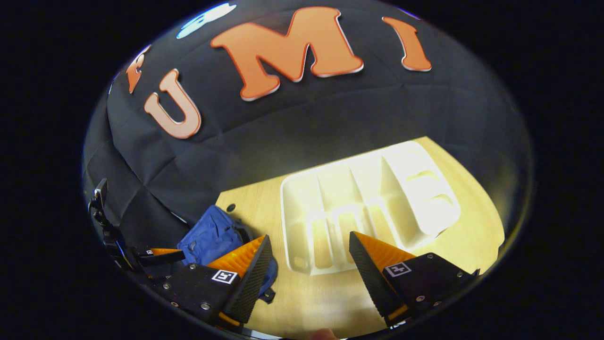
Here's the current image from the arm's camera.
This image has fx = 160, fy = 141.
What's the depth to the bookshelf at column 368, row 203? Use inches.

about 15.8 in

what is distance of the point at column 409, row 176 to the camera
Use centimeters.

about 23.9 cm

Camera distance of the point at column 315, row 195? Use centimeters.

about 37.4 cm

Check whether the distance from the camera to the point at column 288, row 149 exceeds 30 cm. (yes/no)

yes

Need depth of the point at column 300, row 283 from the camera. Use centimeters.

about 29.3 cm

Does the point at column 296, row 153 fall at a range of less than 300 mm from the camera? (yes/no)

no

